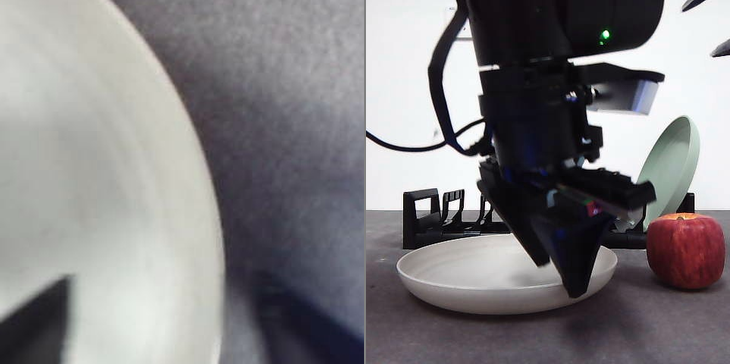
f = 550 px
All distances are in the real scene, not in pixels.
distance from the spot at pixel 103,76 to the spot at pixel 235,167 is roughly 4.3 cm
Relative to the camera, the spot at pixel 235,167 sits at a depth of 15.0 cm.
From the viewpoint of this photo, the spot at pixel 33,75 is 14.9 cm away.
